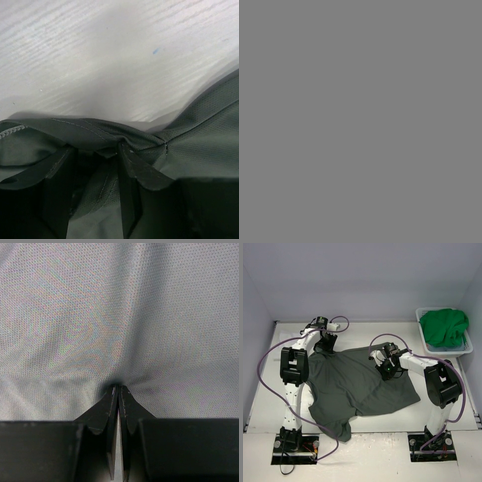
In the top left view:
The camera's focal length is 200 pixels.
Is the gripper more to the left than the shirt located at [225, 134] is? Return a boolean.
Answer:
true
